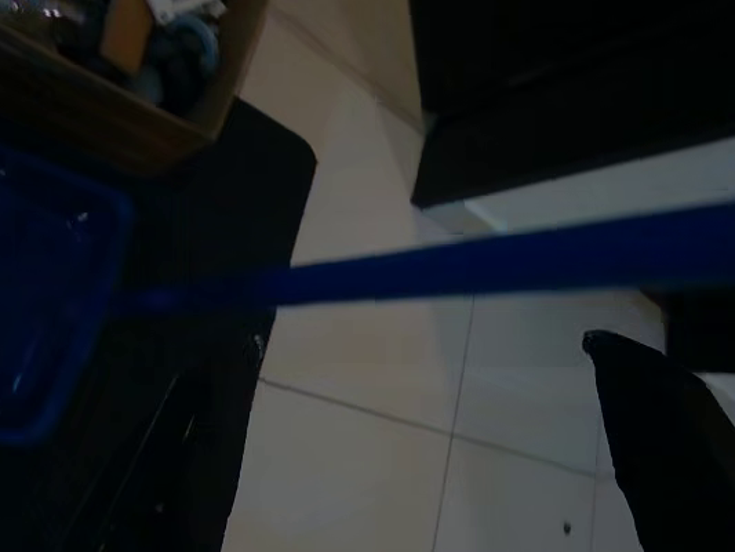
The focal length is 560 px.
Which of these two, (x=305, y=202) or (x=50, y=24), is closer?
(x=50, y=24)

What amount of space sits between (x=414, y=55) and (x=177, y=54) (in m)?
0.546

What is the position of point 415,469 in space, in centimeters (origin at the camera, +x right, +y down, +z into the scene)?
(7.8, 31.2, 90.4)

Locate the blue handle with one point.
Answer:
(513, 258)

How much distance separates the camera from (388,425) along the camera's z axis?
2.884 feet

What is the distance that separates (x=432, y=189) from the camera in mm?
915

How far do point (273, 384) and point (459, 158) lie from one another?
1.506 feet

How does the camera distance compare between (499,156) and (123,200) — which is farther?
(499,156)

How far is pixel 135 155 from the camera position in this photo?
0.568 meters

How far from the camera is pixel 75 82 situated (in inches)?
17.85

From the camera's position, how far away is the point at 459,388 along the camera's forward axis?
37.97 inches

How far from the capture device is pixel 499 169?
0.830 m

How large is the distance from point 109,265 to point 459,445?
655mm

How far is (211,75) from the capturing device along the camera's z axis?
0.559m

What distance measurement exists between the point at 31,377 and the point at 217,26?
16.04 inches

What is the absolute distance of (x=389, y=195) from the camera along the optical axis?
35.97 inches

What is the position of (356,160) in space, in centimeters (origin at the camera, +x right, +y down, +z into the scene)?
(-1.8, -18.4, 87.4)

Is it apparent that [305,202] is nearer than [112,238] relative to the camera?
No

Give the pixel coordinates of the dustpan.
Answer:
[10, 300]
